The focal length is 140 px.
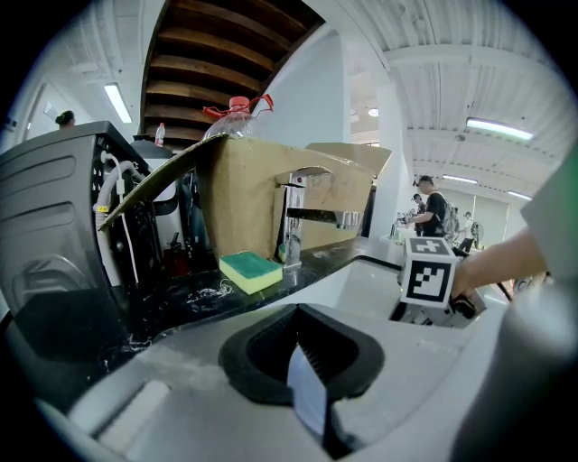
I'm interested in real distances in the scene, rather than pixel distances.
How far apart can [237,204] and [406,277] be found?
0.923 feet

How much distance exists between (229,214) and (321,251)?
24.5cm

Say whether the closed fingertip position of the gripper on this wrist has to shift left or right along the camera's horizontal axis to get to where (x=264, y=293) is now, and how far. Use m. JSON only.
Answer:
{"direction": "left", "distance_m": 0.044}

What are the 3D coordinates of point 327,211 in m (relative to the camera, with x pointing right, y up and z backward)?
(0.044, 0.027, -0.164)

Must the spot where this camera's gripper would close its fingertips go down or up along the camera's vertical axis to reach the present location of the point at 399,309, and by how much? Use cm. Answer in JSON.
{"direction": "down", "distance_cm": 9.1}

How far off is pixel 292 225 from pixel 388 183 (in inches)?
57.92

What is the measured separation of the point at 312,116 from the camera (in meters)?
0.839

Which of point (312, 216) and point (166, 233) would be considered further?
point (166, 233)

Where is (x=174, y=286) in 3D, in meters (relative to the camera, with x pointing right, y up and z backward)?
(-0.164, -0.075, -0.149)

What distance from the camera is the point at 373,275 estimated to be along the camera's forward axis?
0.315 metres

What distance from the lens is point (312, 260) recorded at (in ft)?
0.982

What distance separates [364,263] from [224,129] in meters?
0.531

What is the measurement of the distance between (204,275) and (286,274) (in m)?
0.135

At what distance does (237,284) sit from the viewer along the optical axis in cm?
17.5

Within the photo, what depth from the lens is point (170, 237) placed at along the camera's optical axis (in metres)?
0.772

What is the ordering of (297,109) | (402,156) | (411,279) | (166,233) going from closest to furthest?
(411,279)
(166,233)
(297,109)
(402,156)

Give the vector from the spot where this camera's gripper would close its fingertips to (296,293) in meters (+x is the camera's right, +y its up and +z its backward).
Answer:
(0.000, -0.044, -0.097)

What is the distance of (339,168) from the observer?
0.332 m

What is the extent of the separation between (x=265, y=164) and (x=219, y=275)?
0.662 ft

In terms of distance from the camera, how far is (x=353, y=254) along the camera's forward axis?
0.360 m

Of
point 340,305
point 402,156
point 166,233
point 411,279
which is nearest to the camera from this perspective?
point 411,279

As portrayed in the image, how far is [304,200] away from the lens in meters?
0.302

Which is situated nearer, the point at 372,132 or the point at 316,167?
the point at 316,167

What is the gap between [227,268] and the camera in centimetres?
19.3

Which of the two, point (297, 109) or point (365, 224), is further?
point (365, 224)

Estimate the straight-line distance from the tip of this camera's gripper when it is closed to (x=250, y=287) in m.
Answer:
0.080

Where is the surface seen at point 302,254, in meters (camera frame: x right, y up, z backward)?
(0.027, -0.052, -0.321)
